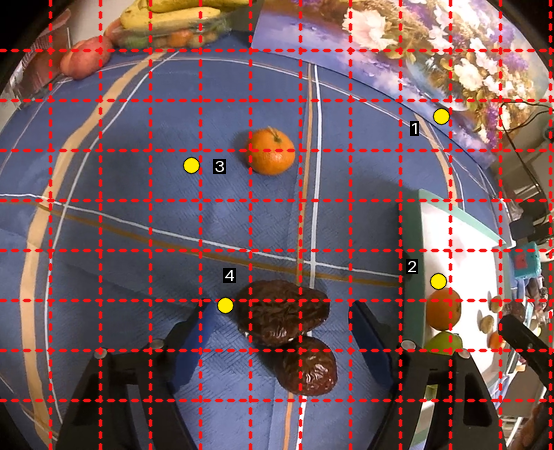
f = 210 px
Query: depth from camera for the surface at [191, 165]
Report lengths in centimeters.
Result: Around 13.6 centimetres
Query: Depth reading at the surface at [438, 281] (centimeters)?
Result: Around 16.7 centimetres
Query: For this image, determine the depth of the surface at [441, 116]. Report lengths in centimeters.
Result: Around 25.5 centimetres
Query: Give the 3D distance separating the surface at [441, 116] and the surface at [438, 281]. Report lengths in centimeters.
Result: Around 32.1 centimetres
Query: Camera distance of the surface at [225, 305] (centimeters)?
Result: Around 11.9 centimetres
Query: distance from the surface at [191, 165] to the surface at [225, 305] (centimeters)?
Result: Around 9.9 centimetres
